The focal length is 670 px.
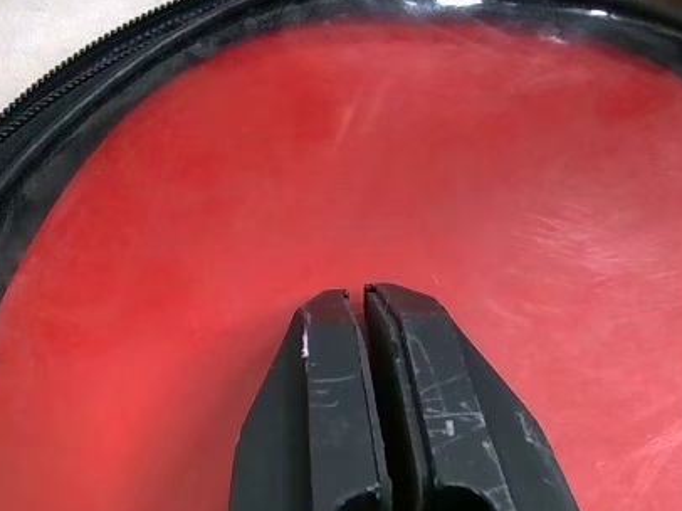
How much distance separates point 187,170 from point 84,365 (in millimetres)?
37

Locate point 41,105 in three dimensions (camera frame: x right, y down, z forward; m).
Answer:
(-0.053, -0.026, 0.112)

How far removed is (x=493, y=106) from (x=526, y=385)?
5.7 centimetres

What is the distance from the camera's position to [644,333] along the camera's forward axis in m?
0.114

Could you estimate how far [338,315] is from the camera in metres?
0.090

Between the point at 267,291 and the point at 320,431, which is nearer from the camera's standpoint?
the point at 320,431

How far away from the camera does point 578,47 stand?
0.142 meters

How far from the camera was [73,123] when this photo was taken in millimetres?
112

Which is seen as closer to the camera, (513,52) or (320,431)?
(320,431)

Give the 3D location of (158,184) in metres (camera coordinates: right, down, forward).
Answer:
(-0.031, -0.012, 0.111)

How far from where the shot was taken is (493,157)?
5.01 inches

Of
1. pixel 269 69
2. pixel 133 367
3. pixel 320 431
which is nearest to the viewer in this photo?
pixel 320 431

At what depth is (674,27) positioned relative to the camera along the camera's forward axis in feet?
0.479

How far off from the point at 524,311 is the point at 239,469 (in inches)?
2.53

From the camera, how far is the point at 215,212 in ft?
0.362

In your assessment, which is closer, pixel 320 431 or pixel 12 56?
pixel 320 431

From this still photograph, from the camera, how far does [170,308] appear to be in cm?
10.2

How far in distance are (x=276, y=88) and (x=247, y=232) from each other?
3.2 centimetres

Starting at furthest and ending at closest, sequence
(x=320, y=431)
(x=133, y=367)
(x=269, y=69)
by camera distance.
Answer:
(x=269, y=69) > (x=133, y=367) > (x=320, y=431)

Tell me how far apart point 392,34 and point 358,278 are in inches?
2.23

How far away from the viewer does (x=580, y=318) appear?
113 mm

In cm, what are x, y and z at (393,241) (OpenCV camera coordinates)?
(0.9, -0.2, 11.5)
